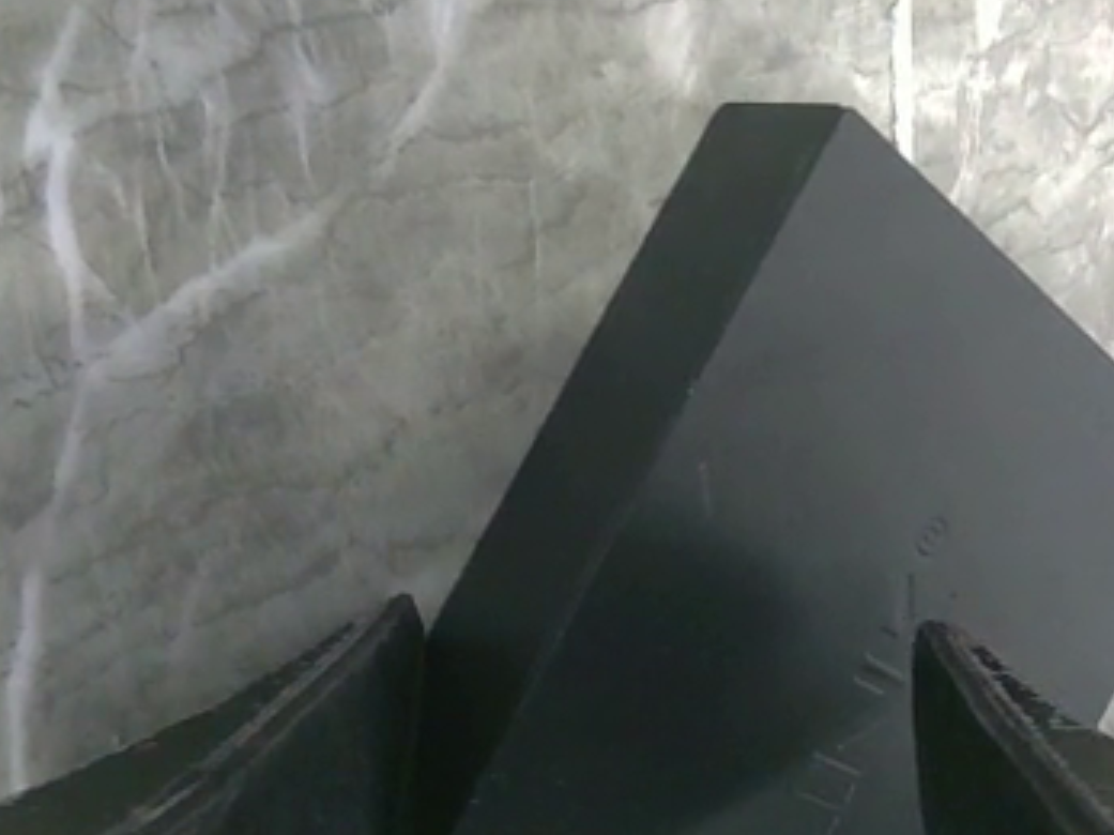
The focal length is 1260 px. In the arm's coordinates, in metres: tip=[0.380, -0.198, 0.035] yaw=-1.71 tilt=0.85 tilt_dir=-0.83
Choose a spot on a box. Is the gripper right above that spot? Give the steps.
Box: pixel (788, 618)
Going straight down, the gripper lands at: (668, 645)
Gap right in the picture ≈ 0.015 m
Gap up in the picture ≈ 0.001 m
Picture right, in the arm's axes = (cos(yaw), sin(yaw)) = (cos(-1.71), sin(-1.71)) = (-0.139, -0.990)
Picture up, in the arm's axes = (-sin(yaw), cos(yaw)) = (0.990, -0.139)
Move = gap right × picture right + gap up × picture up = 0.015 × (-0.139, -0.990) + 0.001 × (0.990, -0.139) = (-0.001, -0.015) m
Goal = tip + move = (0.380, -0.198) + (-0.001, -0.015) = (0.379, -0.213) m
Distance to move = √((-0.001)² + (-0.015)²) = 0.015 m
Lined up (within 0.02 m)? 0.015 < 0.02, so yes
